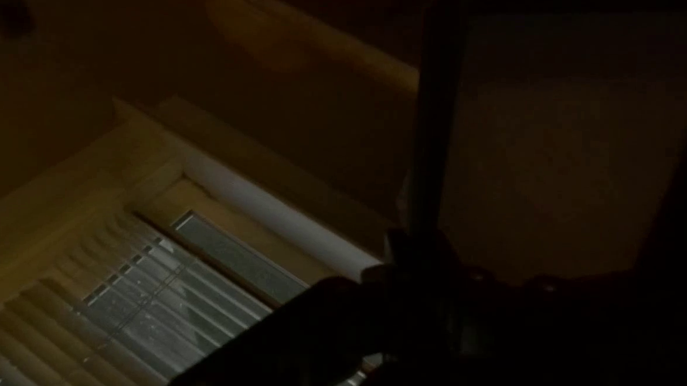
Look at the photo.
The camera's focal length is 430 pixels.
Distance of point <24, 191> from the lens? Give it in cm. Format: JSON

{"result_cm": 62.1}

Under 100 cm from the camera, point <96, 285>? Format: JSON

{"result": true}

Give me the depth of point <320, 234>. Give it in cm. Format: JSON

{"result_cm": 64.8}

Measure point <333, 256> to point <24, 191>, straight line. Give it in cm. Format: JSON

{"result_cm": 46.0}

